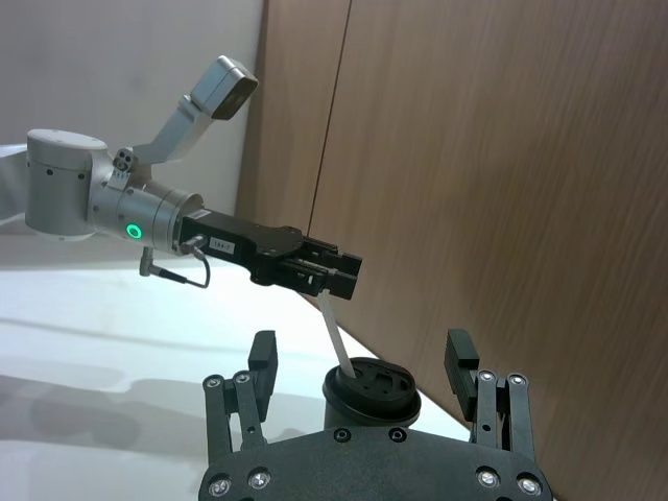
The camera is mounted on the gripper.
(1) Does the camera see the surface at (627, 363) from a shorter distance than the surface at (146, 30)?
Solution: yes
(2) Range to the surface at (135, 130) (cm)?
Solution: 90.0 cm
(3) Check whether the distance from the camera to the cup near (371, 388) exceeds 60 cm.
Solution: no
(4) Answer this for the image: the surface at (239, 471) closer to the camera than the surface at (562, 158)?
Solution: yes
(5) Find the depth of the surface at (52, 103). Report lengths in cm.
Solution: 80.7 cm
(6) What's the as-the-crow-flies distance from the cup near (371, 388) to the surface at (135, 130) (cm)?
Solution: 81.8 cm
